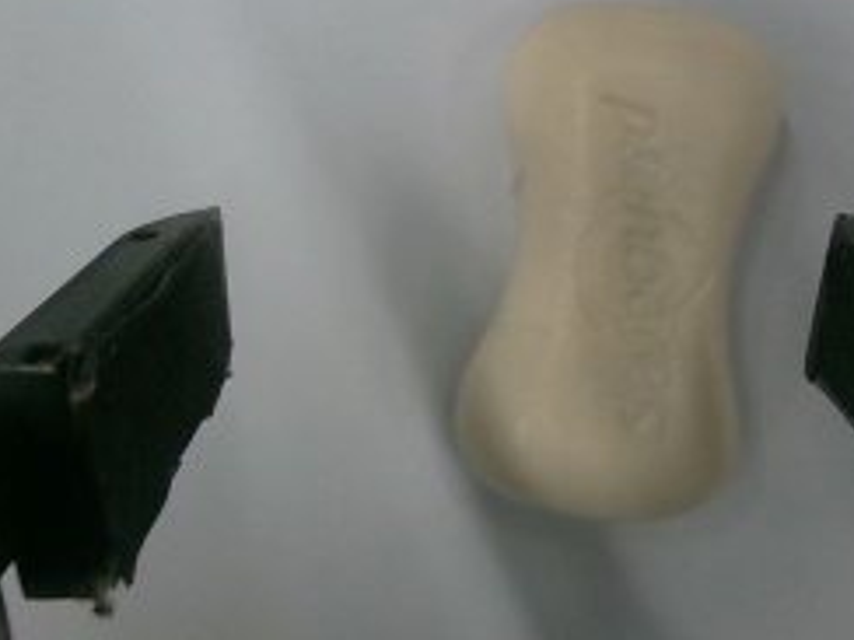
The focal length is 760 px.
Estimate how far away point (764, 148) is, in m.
0.135
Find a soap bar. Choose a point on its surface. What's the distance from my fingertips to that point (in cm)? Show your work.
Where the fingertips would meet: at (503, 264), depth ≈ 11.2 cm
Soap bar: at (596, 414), depth ≈ 13.0 cm
Ahead = object depth − fingertip depth = 13.0 − 11.2 = 1.8 cm
Right of the fingertips ≈ 1.7 cm
Down from the fingertips ≈ 2.7 cm
Straight-line distance = √(ahead² + right² + down²) = √(1.8² + 1.7² + 2.7²) = 3.7 cm
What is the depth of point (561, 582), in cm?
16.1
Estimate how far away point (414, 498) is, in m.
0.162
